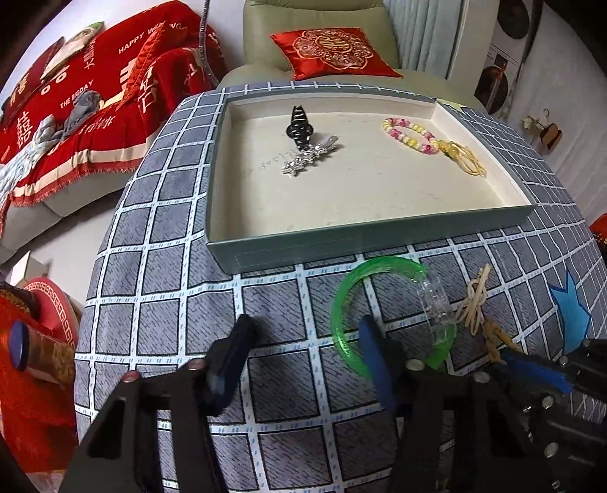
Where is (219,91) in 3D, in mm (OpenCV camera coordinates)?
(-149, -288, 306)

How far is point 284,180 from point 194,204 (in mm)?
77

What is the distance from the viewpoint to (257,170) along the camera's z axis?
0.617 feet

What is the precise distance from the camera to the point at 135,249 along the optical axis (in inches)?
5.90

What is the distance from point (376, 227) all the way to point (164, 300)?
0.463 ft

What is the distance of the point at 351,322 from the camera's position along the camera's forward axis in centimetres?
12.9

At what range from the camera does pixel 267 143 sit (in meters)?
0.210

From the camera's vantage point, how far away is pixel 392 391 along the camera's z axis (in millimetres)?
67

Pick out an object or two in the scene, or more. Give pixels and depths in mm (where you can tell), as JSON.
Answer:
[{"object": "silver clip", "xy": [304, 157], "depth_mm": 192}, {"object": "teal tray", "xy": [379, 235], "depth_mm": 134}, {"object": "green translucent bangle", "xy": [342, 303]}]

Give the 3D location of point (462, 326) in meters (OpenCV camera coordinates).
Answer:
(0.103, 0.044, 0.125)

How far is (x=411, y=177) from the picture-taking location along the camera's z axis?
0.189 m

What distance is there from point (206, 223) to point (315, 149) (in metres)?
0.128

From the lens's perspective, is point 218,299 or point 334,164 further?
point 334,164

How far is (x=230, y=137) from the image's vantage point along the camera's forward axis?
0.694 ft

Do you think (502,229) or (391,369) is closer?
(391,369)

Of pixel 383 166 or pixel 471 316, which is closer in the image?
pixel 471 316

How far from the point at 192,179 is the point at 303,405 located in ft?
0.657

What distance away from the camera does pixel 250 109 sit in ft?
0.761
